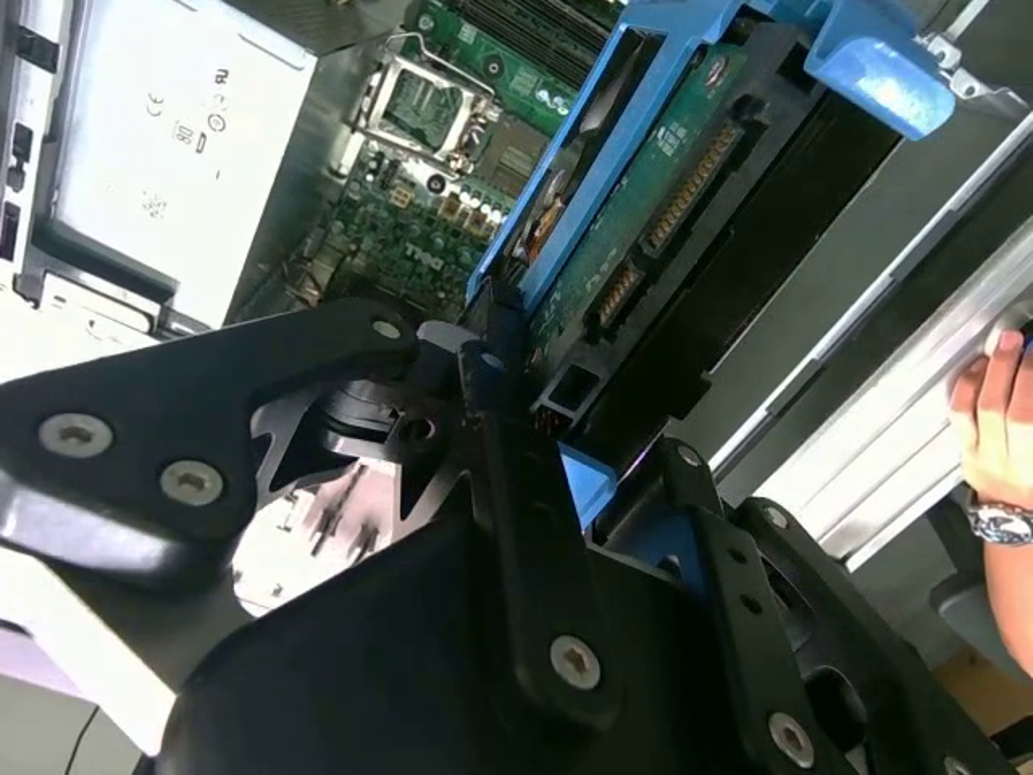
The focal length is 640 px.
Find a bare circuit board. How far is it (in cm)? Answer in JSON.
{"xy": [625, 217], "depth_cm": 12.4}
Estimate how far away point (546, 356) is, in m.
0.129
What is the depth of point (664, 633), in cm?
8.2
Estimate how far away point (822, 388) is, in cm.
28.1
